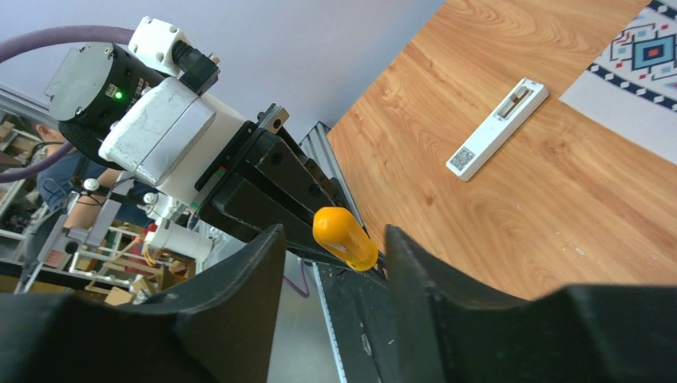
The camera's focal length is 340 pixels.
Input: Give me the depth of the spot at pixel x=374, y=357.
[a] 0.450 m
[b] 0.244 m
Output: a
Input: Say the depth of the spot at pixel x=254, y=117.
[a] 0.138 m
[b] 0.247 m
[c] 0.792 m
[d] 0.442 m
Output: c
Input: quick check: the spot at pixel x=376, y=67 or the spot at pixel x=305, y=291 closer to cam?
[a] the spot at pixel x=376, y=67
[b] the spot at pixel x=305, y=291
Output: b
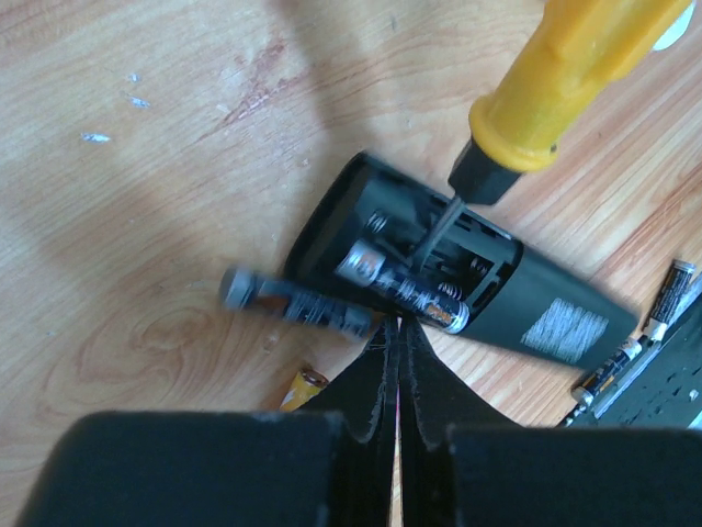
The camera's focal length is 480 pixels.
Input: Give me the depth of the spot at pixel x=263, y=75.
[a] 0.216 m
[b] 0.111 m
Output: b
Input: Say the depth of the spot at pixel x=111, y=360.
[a] 0.205 m
[b] 0.117 m
Output: b
Input: quick check: the spot at pixel x=248, y=273 or the spot at pixel x=559, y=337 closer to cam?
[a] the spot at pixel x=559, y=337
[b] the spot at pixel x=248, y=273
Output: b
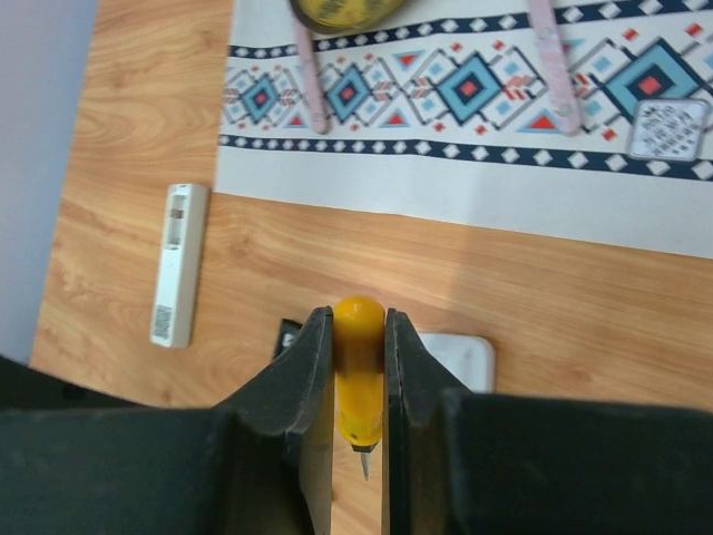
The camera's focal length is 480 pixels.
Input: Give me the depth of the spot at pixel x=252, y=308.
[a] 0.113 m
[b] 0.171 m
[c] 0.391 m
[d] 0.259 m
Output: c
Input: Say the depth of the spot at pixel x=350, y=80.
[a] 0.344 m
[b] 0.683 m
Output: a
Input: quick check: the spot at pixel x=484, y=266 or the spot at pixel x=232, y=61 closer to cam?
[a] the spot at pixel x=484, y=266
[b] the spot at pixel x=232, y=61
Output: a
